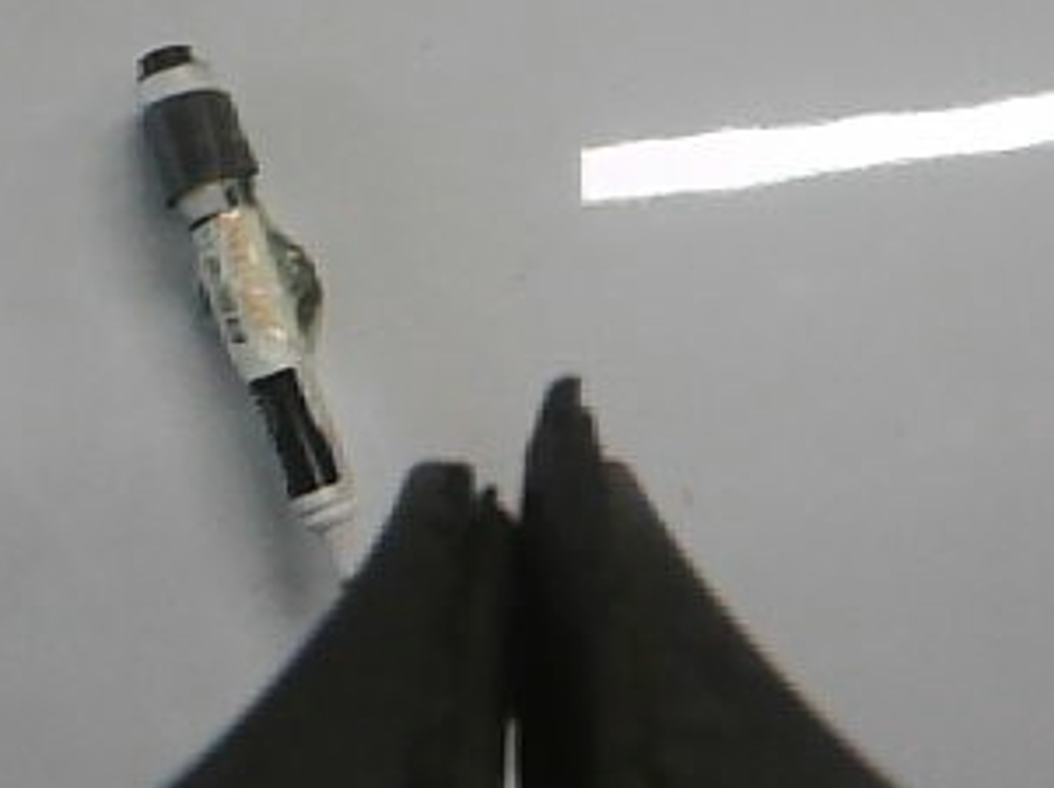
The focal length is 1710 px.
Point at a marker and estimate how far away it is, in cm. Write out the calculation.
Location: (257, 278)
Edges: (160, 51), (352, 505)
Apparent size = sqrt((352 - 160)^2 + (505 - 51)^2) = 493 px
Real size ≈ 11.5 cm
Depth = focal length * real size / apparent size = 1710 * 11.5 / 493 = 39.9 cm
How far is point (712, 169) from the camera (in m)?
0.424
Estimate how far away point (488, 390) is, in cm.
42.0
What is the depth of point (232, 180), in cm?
40.0
